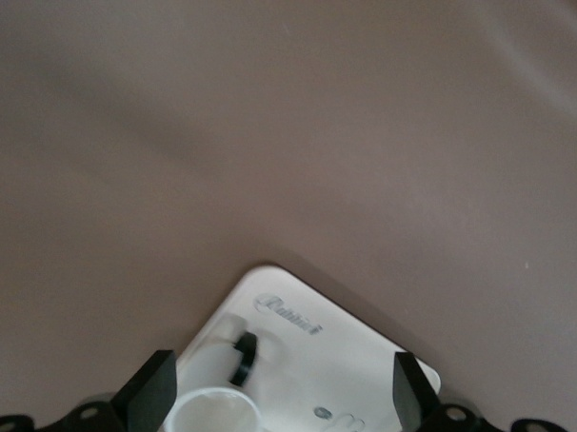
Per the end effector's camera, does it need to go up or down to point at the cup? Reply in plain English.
To aim directly at the cup, the end effector must shift, in its own camera frame, down.
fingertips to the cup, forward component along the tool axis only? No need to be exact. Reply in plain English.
The approach-axis offset between the TCP and the cup is 23 centimetres.
